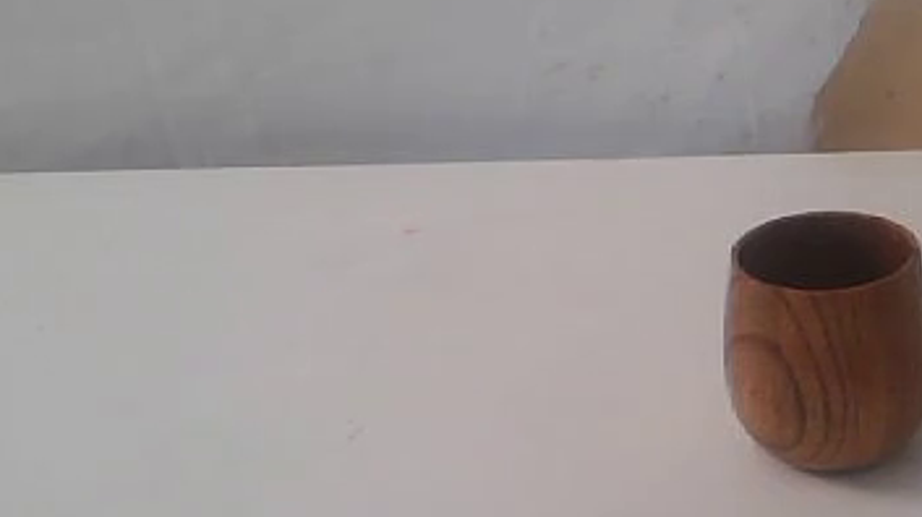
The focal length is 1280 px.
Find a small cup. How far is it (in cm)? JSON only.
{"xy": [829, 353], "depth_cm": 40.5}
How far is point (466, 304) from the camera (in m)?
0.587
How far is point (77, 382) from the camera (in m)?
0.550
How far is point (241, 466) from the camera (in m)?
0.482
